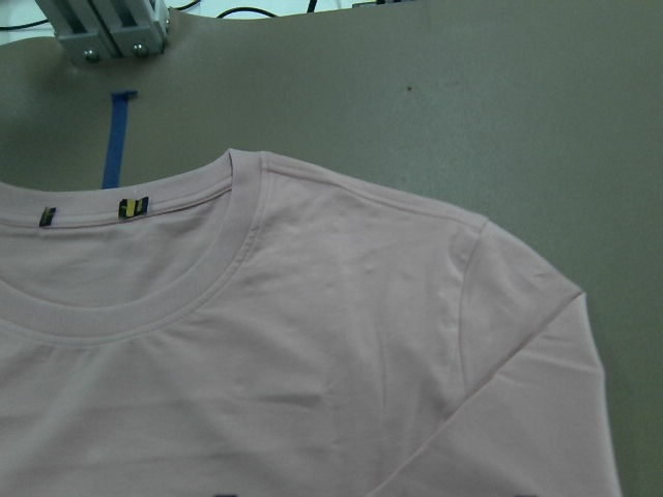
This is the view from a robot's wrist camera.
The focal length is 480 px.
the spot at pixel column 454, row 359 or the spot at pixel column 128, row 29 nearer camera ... The spot at pixel column 454, row 359
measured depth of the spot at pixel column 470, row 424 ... 22.2 centimeters
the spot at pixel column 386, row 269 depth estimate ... 25.5 centimeters
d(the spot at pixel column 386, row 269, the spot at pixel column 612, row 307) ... 11.4 centimeters
